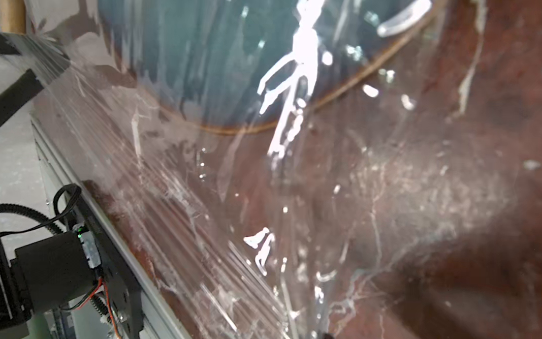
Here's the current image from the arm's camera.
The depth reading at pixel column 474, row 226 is 0.077 meters.
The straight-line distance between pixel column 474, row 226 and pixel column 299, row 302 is 0.081 meters.
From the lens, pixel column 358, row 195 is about 0.103 meters away.
